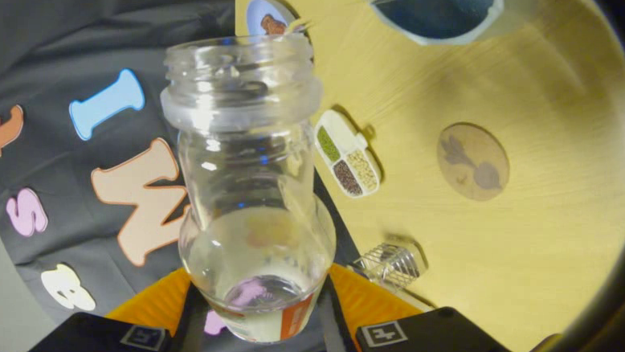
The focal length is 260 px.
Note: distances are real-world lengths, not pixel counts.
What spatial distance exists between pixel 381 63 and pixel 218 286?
0.904 feet

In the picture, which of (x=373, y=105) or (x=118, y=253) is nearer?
(x=373, y=105)

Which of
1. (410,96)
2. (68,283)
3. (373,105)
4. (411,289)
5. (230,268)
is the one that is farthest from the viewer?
(68,283)

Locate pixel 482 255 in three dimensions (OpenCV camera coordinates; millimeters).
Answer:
(204, 107, 250)

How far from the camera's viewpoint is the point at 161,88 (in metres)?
0.647

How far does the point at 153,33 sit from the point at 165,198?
2.069 feet

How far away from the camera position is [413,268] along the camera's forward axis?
0.358 m

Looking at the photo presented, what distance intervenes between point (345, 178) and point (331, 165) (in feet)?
0.129

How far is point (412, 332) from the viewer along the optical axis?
6.7cm

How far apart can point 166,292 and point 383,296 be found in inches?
3.65

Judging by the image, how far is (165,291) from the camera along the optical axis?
0.299ft

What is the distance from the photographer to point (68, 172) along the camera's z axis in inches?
22.48

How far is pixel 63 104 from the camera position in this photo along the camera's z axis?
0.555 metres

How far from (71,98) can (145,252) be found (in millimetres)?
648

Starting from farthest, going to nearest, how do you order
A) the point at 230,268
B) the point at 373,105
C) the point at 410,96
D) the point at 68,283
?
the point at 68,283
the point at 373,105
the point at 410,96
the point at 230,268

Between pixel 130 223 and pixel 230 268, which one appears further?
pixel 130 223

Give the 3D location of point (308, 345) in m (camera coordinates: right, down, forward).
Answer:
(0.019, 0.656, 0.713)

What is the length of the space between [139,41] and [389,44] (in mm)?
829

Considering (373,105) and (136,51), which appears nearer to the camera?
(373,105)

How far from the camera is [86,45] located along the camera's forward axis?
21.95 inches

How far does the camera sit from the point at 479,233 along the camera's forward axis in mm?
247

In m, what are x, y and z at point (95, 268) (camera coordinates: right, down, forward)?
(-0.680, 0.370, 0.590)

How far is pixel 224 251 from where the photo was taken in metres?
0.086
